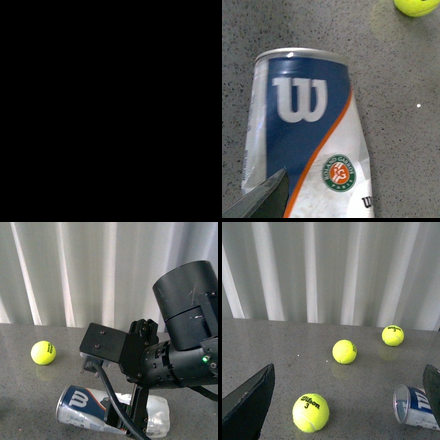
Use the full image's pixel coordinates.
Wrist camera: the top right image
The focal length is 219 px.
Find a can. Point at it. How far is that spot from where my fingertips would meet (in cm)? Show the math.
Where the fingertips would meet: pixel (376, 176), depth ≈ 10.0 cm
Can: pixel (307, 158), depth ≈ 15.6 cm
Ahead = object depth - fingertip depth = 15.6 - 10.0 = 5.6 cm
Right of the fingertips ≈ -4.5 cm
Down from the fingertips ≈ -0.1 cm
Straight-line distance = √(ahead² + right² + down²) = √(5.6² + (-4.5)² + (-0.1)²) = 7.2 cm
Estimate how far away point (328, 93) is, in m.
0.168
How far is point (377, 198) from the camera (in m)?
0.231
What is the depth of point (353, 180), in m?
0.173
